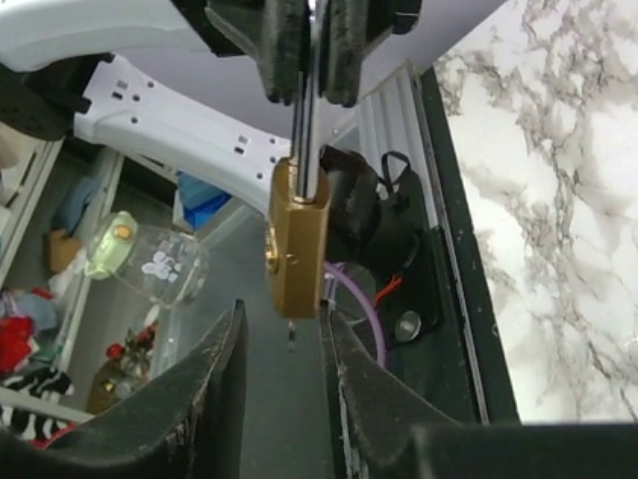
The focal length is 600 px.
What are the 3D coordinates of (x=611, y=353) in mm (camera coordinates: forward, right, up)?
(404, 198, -77)

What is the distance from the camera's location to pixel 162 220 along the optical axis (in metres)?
3.028

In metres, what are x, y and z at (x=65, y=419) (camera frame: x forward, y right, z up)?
(1.935, -0.835, -0.592)

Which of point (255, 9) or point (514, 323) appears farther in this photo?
point (514, 323)

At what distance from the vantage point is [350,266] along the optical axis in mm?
674

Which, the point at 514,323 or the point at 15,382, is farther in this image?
the point at 15,382

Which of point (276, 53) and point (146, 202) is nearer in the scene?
point (276, 53)

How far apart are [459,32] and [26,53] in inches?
20.49

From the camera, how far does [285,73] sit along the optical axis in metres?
0.103

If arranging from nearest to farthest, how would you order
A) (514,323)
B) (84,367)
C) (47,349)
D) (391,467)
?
(391,467), (514,323), (47,349), (84,367)

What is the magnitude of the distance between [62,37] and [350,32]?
324 mm

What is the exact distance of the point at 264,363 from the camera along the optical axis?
0.721 metres

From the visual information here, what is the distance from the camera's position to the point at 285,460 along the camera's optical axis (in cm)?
61.2

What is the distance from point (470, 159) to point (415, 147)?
0.308 feet

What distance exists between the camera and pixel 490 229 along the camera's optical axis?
539 millimetres

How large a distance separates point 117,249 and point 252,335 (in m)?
0.266

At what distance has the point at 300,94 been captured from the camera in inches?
4.19

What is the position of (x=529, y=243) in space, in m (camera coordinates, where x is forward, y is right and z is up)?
(0.497, 0.175, -0.003)

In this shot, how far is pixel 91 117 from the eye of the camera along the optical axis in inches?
17.71

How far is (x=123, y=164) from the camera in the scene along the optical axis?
2.898 meters

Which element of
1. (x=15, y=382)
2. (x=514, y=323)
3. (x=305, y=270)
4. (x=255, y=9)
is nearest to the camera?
(x=305, y=270)

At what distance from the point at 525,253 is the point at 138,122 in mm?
330

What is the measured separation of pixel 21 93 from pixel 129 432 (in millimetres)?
417
